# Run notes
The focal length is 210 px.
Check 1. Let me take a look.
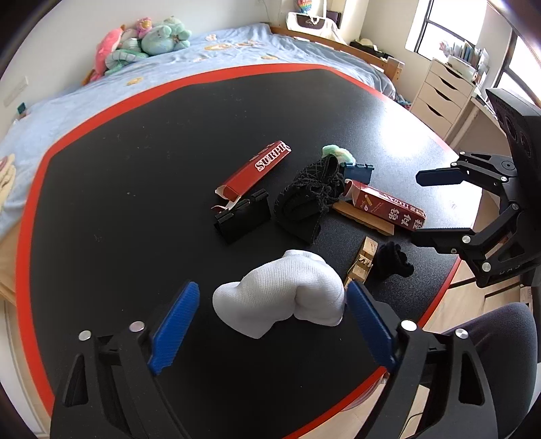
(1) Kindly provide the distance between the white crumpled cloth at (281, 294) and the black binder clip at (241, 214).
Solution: 6.7 centimeters
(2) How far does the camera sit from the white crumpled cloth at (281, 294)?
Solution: 8.9 centimeters
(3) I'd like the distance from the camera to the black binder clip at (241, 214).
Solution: 13.8 centimeters
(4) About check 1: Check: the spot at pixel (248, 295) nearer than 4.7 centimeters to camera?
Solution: No
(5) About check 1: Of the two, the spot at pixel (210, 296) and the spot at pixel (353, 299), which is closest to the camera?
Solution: The spot at pixel (353, 299)
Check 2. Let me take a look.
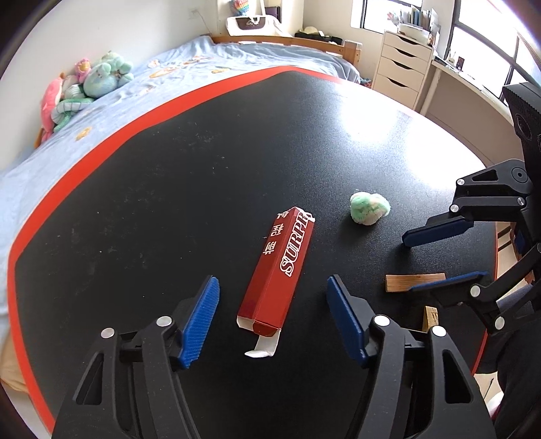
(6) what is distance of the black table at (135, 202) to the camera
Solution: 15.8 centimeters
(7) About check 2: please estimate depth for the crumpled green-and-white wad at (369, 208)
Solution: 13.6 centimeters
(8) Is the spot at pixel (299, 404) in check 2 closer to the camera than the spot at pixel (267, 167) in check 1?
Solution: Yes
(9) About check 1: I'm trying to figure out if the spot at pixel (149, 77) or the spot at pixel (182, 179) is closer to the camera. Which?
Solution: The spot at pixel (182, 179)
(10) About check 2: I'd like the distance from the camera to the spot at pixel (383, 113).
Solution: 26.0 centimeters
